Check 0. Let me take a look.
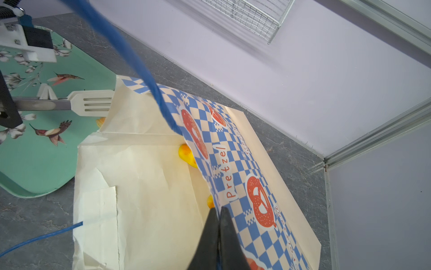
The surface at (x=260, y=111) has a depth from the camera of 62.4 cm.
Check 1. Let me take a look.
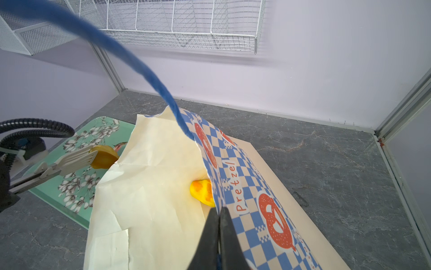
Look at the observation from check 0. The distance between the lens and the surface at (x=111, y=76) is 45.9 cm.
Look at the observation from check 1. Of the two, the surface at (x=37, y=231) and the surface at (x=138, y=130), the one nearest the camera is the surface at (x=138, y=130).
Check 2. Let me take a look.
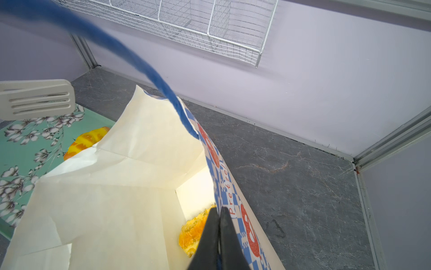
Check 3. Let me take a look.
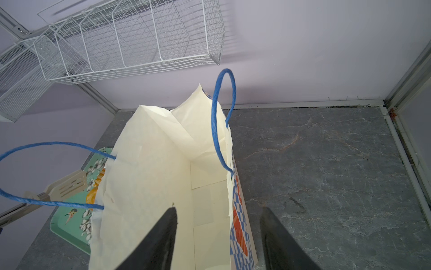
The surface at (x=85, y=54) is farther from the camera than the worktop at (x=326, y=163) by 17.8 cm.
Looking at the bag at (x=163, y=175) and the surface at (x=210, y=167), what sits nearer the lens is the bag at (x=163, y=175).
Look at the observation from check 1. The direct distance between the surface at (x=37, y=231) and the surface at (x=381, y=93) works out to 102.8 cm.
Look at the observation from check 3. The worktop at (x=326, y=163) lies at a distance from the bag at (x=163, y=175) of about 41.9 cm.
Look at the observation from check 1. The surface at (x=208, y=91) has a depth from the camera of 67.6 cm.
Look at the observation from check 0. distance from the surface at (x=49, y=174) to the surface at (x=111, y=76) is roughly 28.8 cm
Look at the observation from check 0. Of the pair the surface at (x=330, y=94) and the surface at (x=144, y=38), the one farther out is the surface at (x=144, y=38).
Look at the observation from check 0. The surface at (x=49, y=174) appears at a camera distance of 28.8 cm.
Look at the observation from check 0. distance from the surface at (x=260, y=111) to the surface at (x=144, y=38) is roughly 56.4 cm
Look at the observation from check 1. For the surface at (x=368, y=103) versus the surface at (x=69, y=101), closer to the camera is the surface at (x=368, y=103).
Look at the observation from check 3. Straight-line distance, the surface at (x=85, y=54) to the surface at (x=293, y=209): 85.3 cm.
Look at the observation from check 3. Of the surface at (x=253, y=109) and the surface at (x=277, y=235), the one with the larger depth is the surface at (x=253, y=109).
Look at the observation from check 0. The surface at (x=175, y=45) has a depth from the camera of 59.6 cm.
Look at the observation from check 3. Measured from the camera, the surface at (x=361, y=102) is 47.3 cm away.
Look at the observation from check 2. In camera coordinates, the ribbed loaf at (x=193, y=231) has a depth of 27.7 cm.
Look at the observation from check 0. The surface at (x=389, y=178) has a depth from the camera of 42.3 cm.
